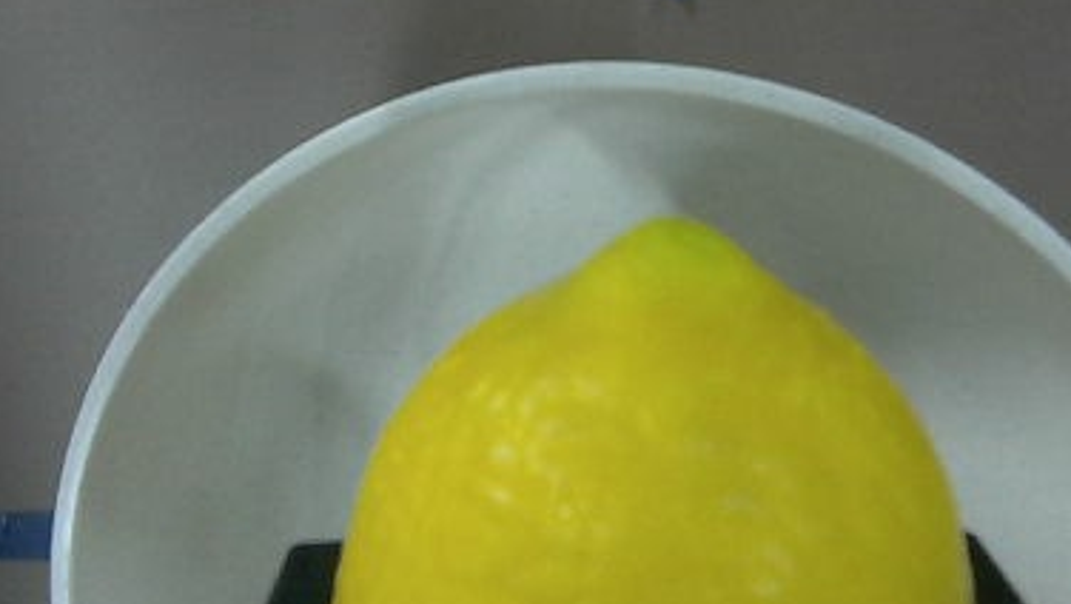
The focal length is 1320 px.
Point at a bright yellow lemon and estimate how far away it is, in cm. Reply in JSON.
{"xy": [653, 551], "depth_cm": 12.2}
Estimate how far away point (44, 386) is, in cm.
25.6
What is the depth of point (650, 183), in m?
0.214
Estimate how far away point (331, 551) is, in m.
0.151
